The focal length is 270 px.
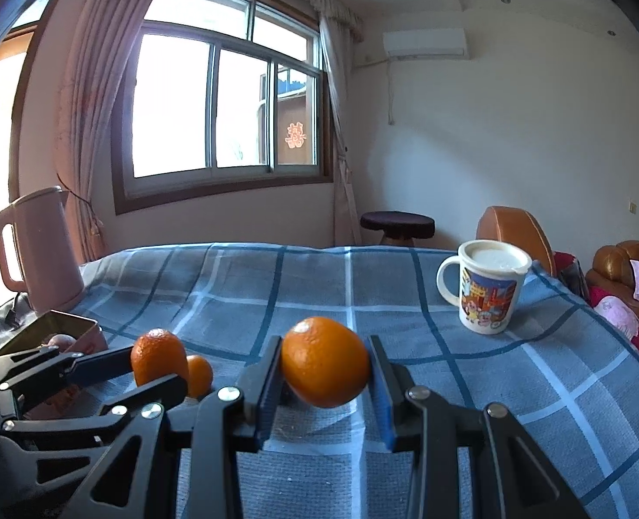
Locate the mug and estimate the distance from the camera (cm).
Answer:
[487,293], 25.8 cm

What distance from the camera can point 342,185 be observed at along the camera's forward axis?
2420 mm

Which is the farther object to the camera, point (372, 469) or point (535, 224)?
point (535, 224)

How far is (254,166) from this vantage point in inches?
68.22

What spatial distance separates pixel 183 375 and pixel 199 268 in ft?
0.999

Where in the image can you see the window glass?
(296, 136)

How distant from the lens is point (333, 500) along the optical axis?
0.112 metres

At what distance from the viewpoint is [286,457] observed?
146 mm

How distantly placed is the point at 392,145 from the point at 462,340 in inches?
95.54

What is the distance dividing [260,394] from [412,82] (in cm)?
273.0

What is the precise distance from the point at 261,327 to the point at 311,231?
1998 mm

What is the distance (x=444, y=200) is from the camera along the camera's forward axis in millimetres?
2209

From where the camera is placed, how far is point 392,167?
2.392 m

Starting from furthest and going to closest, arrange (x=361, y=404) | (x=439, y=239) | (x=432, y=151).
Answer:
(x=439, y=239) > (x=432, y=151) > (x=361, y=404)

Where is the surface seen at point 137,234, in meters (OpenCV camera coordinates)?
(-0.875, -0.133, 1.060)

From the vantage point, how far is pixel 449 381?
211 millimetres

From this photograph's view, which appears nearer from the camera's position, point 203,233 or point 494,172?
point 203,233

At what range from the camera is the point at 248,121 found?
64.78 inches

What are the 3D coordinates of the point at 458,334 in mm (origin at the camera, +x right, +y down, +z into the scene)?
(170, 90, 284)
